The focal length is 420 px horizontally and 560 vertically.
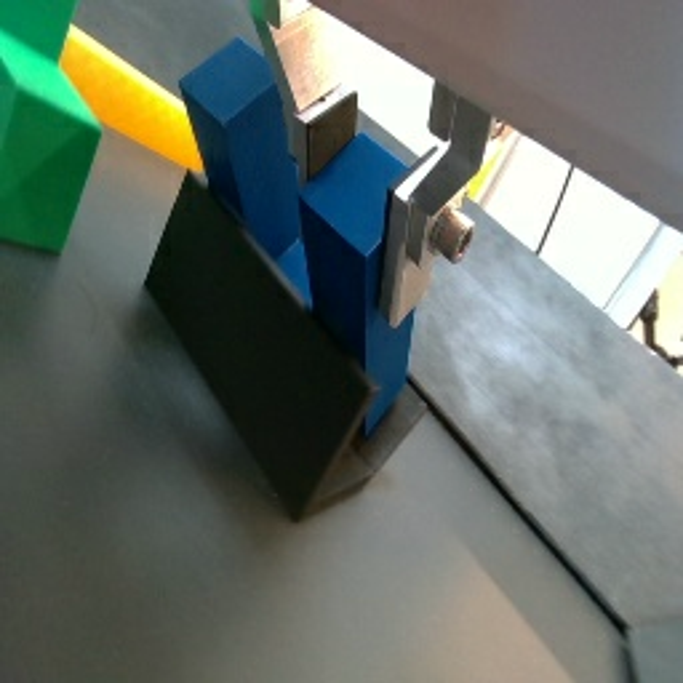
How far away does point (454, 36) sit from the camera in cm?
6.8

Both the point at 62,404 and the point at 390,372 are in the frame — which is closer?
the point at 62,404

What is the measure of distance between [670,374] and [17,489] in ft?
1.596

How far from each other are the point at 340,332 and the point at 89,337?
9.2 cm

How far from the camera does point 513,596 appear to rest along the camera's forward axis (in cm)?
22.6

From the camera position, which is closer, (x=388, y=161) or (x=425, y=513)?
(x=388, y=161)

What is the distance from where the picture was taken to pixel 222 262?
177 millimetres

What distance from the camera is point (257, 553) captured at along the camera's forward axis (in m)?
0.133

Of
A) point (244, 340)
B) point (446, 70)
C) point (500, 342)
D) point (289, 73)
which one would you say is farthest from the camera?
point (500, 342)

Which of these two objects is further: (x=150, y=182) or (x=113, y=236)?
(x=150, y=182)

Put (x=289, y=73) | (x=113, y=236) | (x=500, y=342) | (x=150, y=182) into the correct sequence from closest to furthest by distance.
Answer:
(x=289, y=73)
(x=113, y=236)
(x=150, y=182)
(x=500, y=342)

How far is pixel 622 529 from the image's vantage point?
0.321m

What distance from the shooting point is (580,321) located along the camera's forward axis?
0.412 metres

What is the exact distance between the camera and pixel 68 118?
154mm

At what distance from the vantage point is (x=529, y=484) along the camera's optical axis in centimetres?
33.6

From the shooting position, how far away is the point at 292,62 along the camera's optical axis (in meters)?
0.117

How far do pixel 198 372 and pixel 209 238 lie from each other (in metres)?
0.044

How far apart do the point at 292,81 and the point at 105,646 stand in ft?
0.378

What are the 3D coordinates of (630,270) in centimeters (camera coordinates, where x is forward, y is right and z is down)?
(45.9, 33.0, -6.1)

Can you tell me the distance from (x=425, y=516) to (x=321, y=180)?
0.504ft

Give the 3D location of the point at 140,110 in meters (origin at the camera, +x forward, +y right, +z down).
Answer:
(0.356, -0.166, -0.151)

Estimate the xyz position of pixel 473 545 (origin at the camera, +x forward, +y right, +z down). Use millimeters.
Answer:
(239, 81, 87)

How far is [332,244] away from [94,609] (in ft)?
0.305
